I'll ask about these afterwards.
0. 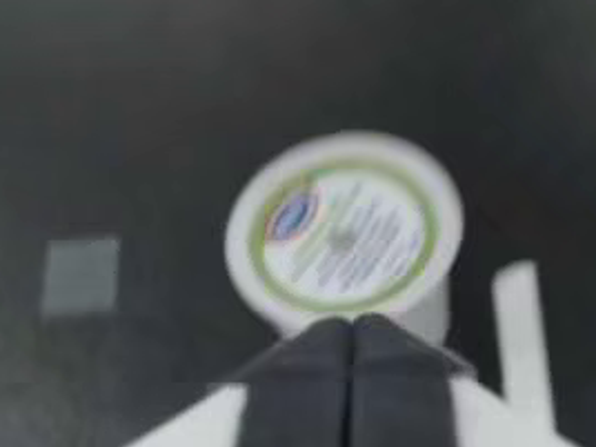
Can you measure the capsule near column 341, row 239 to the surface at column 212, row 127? about 3.5 inches
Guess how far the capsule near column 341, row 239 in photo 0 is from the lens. about 11.8 inches
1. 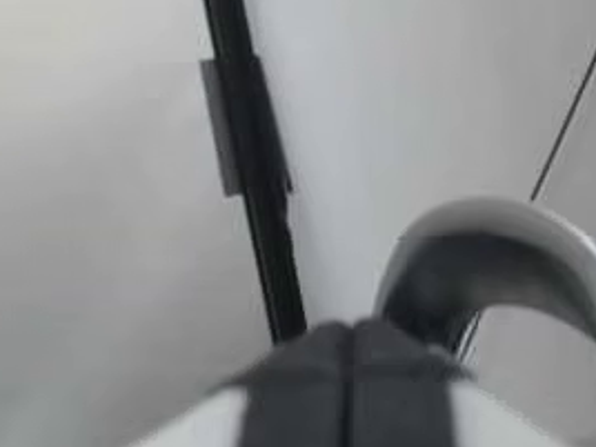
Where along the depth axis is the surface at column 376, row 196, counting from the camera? about 28.2 inches
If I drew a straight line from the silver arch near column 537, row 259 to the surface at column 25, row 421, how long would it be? about 28.4 inches
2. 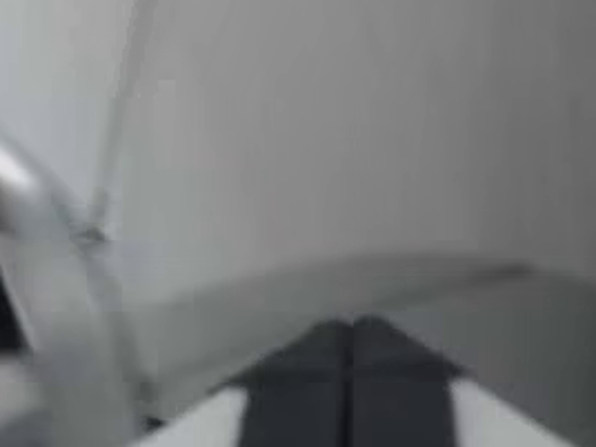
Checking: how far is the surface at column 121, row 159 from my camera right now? about 24.1 inches
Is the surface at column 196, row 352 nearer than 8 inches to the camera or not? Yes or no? no
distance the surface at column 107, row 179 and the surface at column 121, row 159 about 0.9 inches
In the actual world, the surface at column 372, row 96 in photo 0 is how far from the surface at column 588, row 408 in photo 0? about 4.3 inches
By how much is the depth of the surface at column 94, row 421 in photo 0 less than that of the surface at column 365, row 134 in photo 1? 15.3 inches
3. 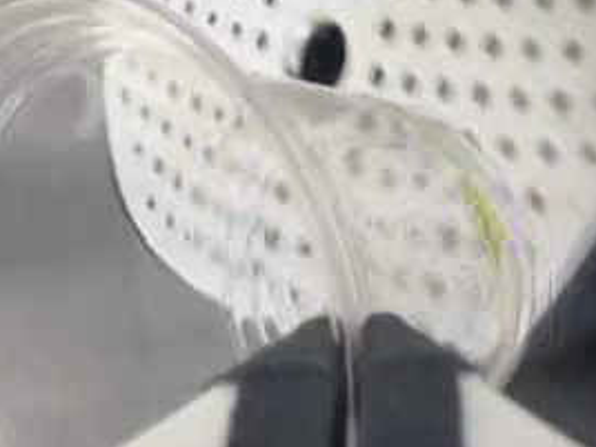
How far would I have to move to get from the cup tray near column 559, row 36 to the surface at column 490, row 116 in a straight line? about 0.8 inches
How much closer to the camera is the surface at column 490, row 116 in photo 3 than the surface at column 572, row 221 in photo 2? 4.6 inches
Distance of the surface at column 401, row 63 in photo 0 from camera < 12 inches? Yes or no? no
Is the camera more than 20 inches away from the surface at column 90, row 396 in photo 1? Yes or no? yes
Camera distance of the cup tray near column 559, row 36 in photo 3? about 9.7 inches
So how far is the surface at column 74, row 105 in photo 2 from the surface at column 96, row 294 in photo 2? about 17.9 inches
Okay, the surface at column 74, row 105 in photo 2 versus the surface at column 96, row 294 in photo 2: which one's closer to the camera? the surface at column 96, row 294 in photo 2
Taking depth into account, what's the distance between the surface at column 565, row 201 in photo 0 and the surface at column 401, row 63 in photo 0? about 2.5 inches
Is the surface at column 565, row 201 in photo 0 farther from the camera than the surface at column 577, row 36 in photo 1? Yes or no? no
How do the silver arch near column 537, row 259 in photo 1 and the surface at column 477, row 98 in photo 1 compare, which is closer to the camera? the silver arch near column 537, row 259 in photo 1
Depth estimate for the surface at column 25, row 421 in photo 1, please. about 36.5 inches
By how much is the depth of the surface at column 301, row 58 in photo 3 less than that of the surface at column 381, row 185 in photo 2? 6.0 inches
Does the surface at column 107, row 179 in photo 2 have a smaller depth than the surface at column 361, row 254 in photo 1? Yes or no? yes
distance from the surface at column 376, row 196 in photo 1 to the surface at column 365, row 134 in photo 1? about 1.2 inches
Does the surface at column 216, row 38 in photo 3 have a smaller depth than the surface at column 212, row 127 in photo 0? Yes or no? yes
